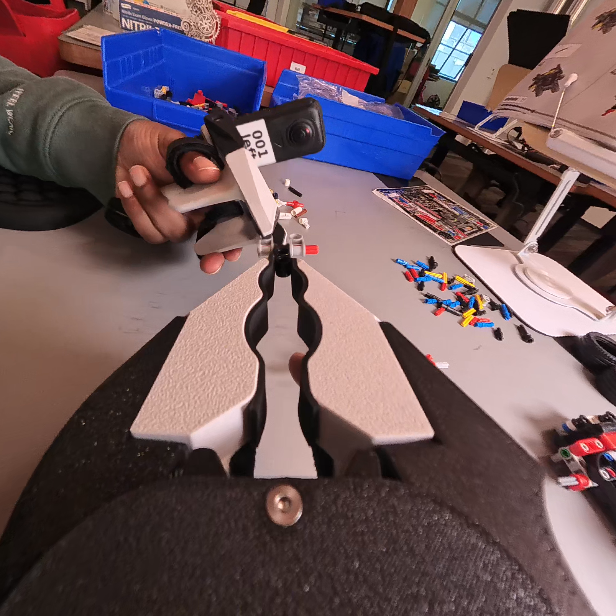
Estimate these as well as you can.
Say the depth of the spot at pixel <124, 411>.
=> 7 centimetres
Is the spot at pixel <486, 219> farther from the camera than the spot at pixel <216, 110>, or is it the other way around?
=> the spot at pixel <486, 219>
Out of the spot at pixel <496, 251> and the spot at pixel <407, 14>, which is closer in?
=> the spot at pixel <496, 251>
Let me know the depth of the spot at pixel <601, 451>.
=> 23 centimetres
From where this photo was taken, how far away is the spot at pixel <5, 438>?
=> 14 centimetres
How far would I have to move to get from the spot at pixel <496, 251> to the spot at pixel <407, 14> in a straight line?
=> 477 centimetres
